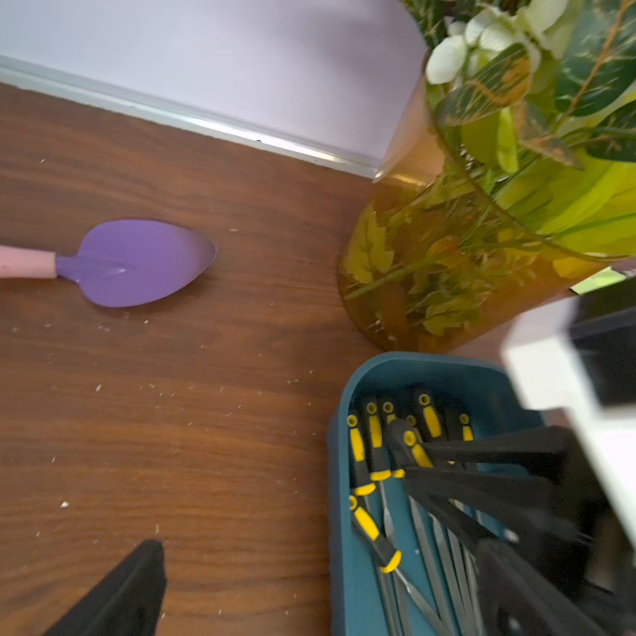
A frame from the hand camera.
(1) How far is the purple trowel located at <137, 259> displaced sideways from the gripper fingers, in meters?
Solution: The side-to-side move that centers the gripper on the purple trowel located at <137, 259> is 0.144 m left.
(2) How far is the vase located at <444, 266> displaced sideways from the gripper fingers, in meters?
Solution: The side-to-side move that centers the gripper on the vase located at <444, 266> is 0.085 m right.
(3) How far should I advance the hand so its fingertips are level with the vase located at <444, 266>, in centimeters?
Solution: The axial distance from the jaws to the vase located at <444, 266> is 17.0 cm.
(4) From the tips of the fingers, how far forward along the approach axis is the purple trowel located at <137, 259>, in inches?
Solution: The approach depth from the fingertips to the purple trowel located at <137, 259> is about 8.7 in.
